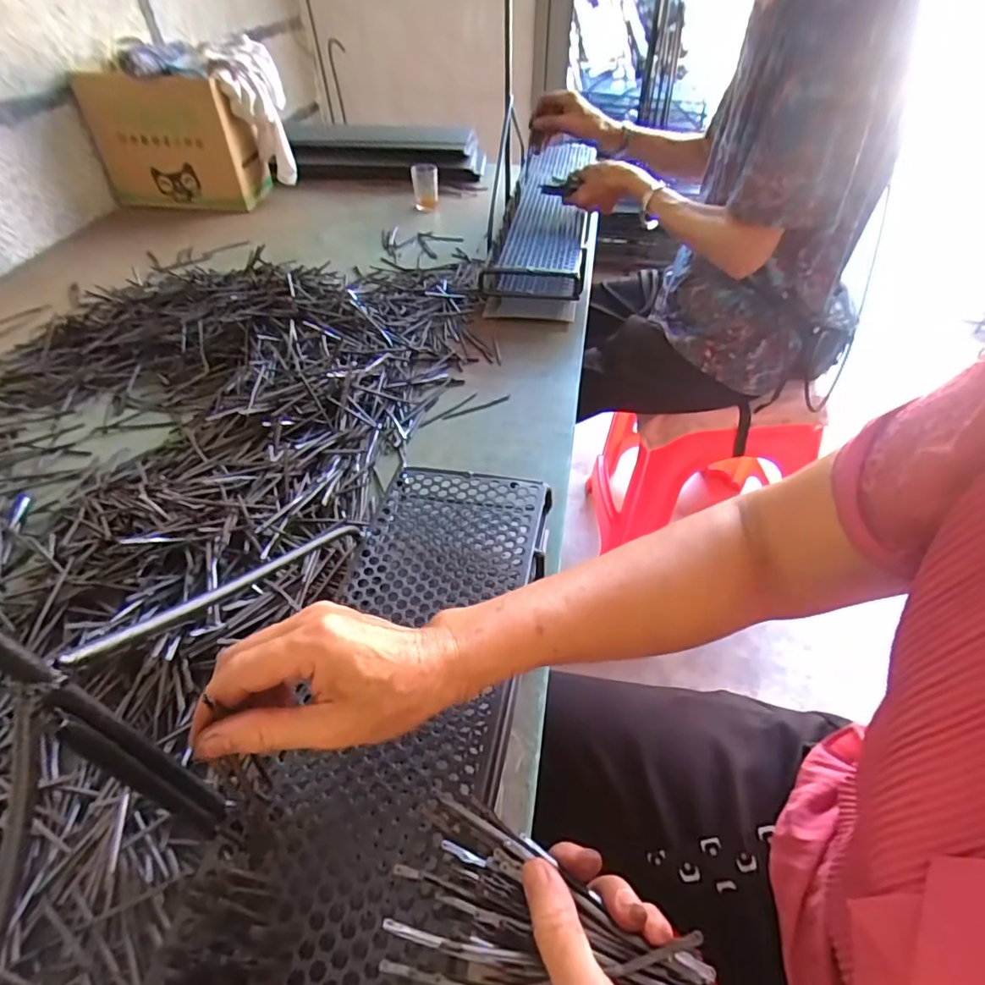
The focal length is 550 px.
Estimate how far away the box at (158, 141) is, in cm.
117.9
